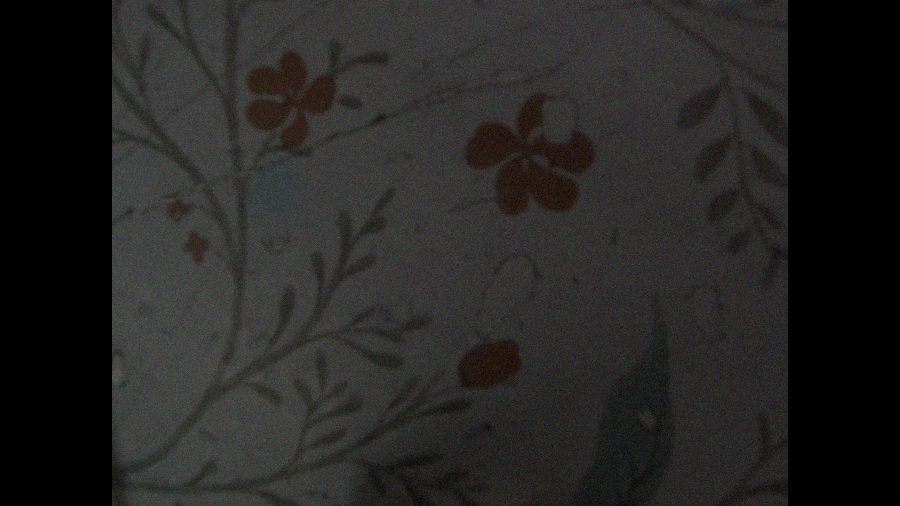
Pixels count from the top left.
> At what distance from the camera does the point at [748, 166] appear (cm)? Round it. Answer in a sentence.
That's 9 cm.
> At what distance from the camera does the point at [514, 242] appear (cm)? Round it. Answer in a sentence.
It's about 9 cm away.
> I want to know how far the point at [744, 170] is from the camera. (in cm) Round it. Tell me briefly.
Maybe 9 cm.
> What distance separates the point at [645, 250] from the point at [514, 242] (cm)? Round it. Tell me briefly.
approx 2 cm
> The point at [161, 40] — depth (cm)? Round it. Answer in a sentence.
The camera is 9 cm from the point at [161, 40].
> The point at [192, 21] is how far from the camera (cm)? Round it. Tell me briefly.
About 9 cm.
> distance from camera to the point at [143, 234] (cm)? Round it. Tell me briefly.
Looks like 10 cm.
